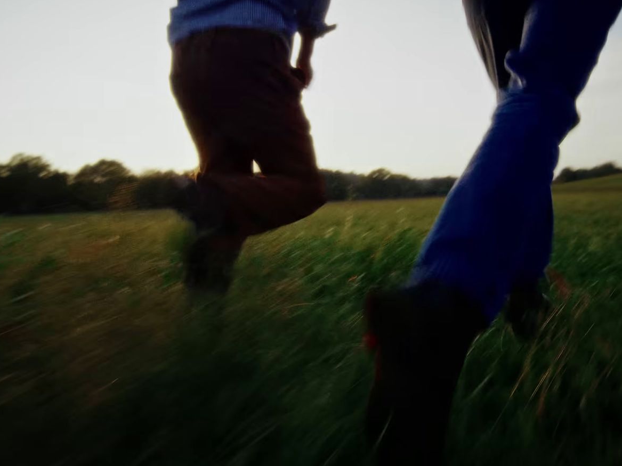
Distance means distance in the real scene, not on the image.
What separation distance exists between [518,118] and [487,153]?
12 centimetres

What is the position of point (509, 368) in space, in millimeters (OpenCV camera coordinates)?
(555, 379, 1488)

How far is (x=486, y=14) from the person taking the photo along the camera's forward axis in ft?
4.62

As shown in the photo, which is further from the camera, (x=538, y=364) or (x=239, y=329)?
(x=538, y=364)

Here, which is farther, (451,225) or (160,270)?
(160,270)

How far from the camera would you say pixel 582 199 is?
12.5 meters

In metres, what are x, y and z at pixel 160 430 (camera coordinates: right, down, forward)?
(-0.24, 0.31, 0.89)

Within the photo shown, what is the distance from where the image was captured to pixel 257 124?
1900mm

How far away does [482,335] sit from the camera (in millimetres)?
1708

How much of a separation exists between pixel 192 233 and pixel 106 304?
46 cm

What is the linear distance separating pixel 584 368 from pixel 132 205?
4.33 feet

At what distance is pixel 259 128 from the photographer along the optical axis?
190 centimetres

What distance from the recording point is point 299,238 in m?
3.58

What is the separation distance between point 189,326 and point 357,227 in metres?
3.17

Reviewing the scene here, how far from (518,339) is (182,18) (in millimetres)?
1606

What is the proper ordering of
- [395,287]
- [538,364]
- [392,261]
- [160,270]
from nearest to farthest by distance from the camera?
[395,287], [538,364], [160,270], [392,261]

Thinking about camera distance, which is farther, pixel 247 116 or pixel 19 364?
pixel 247 116

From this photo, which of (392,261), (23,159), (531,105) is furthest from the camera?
(392,261)

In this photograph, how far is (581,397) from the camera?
127 cm

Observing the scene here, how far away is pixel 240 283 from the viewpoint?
5.35ft

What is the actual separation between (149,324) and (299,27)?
5.03 feet

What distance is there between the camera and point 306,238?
369cm

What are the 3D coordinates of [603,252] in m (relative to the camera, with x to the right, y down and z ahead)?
(1.93, 0.13, 3.47)
